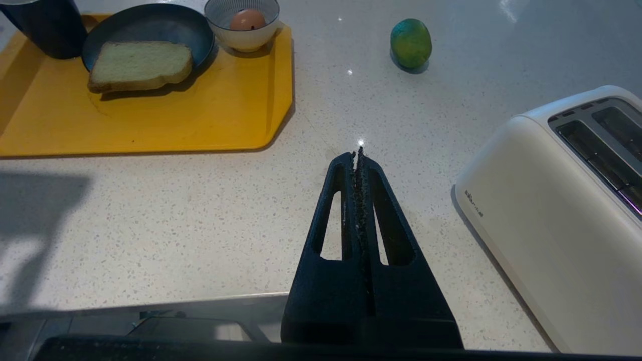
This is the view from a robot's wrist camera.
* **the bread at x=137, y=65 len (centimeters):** 13
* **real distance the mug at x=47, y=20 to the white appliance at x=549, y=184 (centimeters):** 66
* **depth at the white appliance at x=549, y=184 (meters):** 0.27
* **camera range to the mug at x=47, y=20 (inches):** 18
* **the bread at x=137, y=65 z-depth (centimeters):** 47
